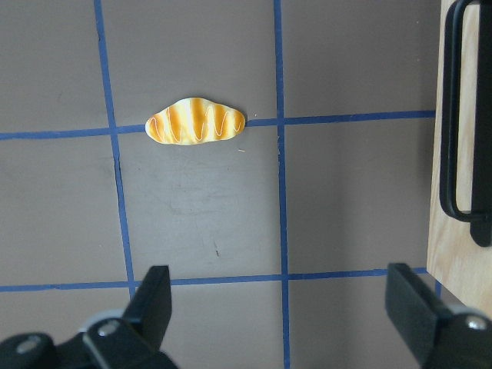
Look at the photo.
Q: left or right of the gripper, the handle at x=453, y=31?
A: Right
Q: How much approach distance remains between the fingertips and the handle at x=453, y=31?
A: 15 centimeters
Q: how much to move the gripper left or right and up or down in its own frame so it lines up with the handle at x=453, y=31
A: 14 centimeters to the right, 13 centimeters up
